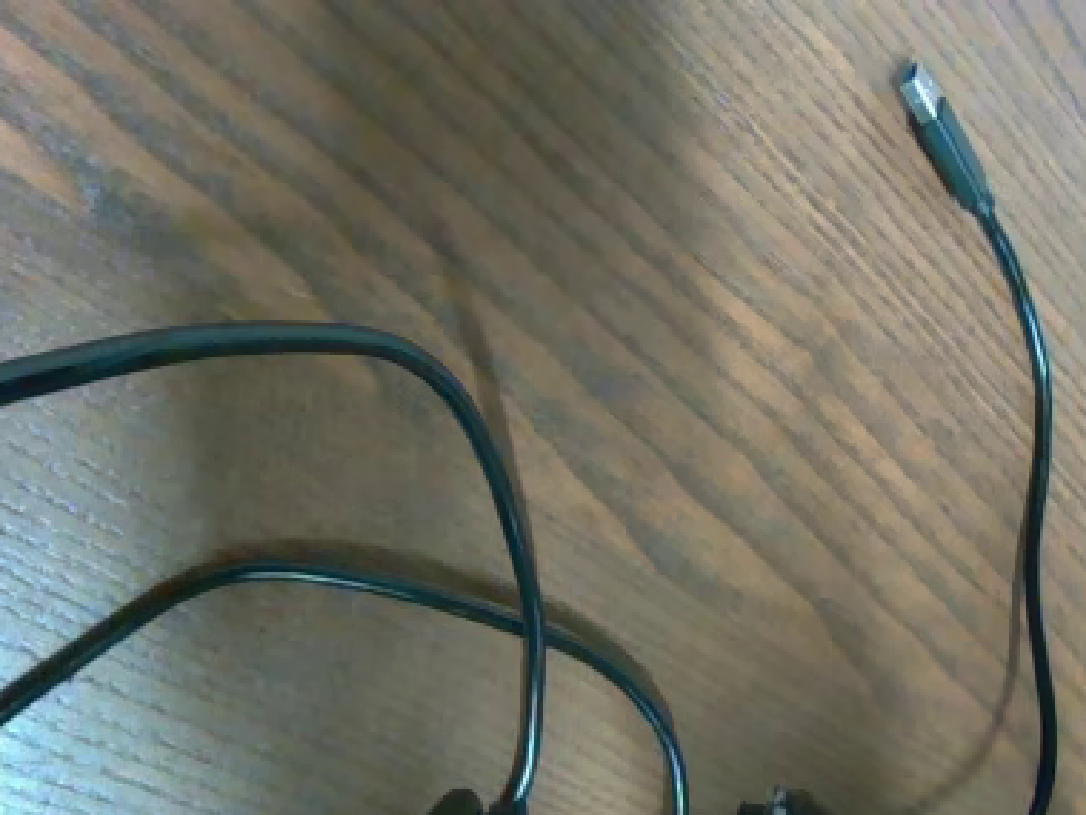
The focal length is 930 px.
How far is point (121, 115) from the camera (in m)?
0.163
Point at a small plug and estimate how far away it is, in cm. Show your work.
Location: (941, 132)
Edges: (906, 69), (984, 216)
Span in the image = √((984 − 906)² + (216 − 69)²) = 166 px
Real span ≈ 4.6 cm
Distance from the camera = focal length × real span / span in the image = 930 × 4.6 / 166 = 25.8 cm
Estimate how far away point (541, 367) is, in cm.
20.6
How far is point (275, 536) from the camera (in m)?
0.181
